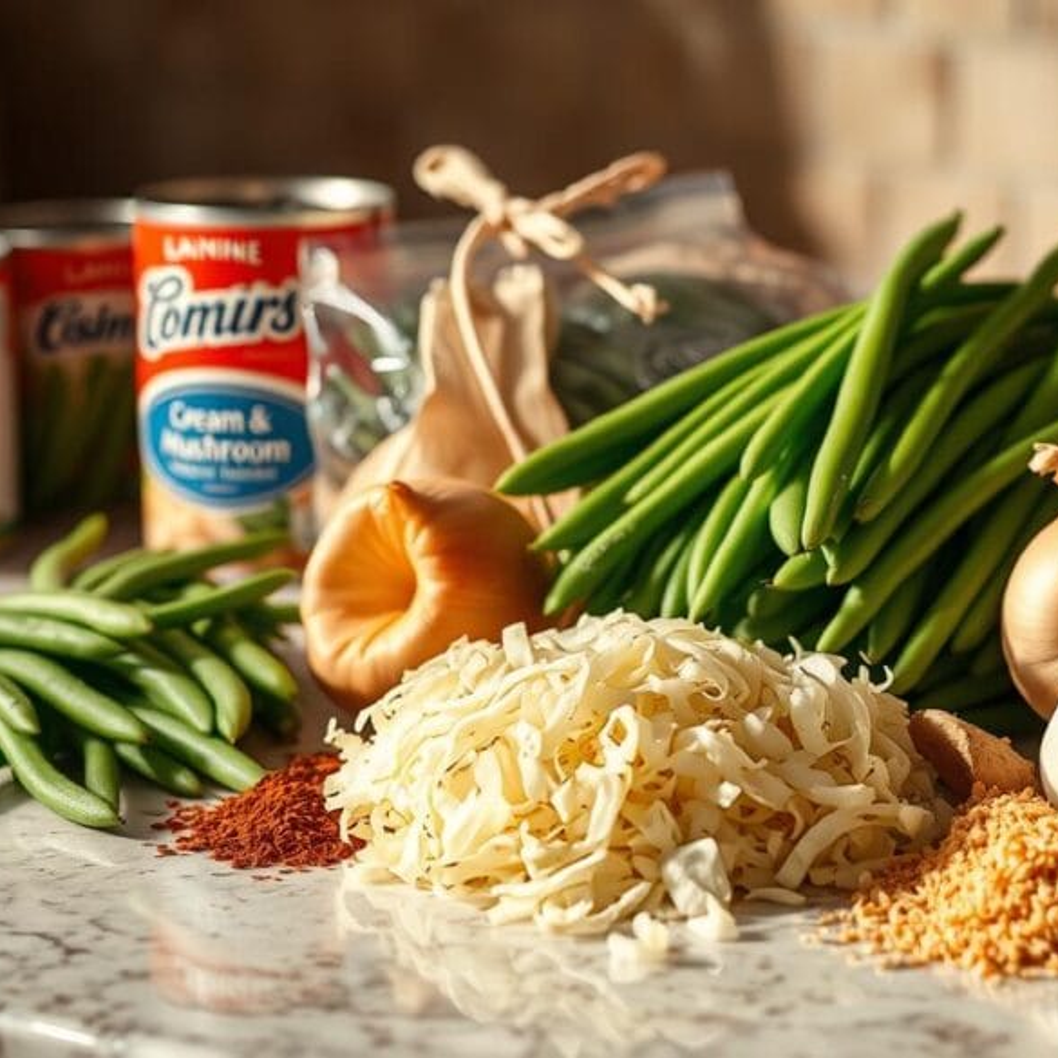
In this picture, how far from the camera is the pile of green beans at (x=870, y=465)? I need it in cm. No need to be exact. 99
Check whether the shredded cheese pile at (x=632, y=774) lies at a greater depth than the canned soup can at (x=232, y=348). no
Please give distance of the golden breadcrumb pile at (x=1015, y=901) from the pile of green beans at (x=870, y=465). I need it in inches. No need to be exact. 7
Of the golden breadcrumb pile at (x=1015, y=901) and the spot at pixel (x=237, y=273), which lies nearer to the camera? golden breadcrumb pile at (x=1015, y=901)
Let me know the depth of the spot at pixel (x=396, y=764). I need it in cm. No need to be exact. 92
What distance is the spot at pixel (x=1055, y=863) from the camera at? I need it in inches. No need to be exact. 34
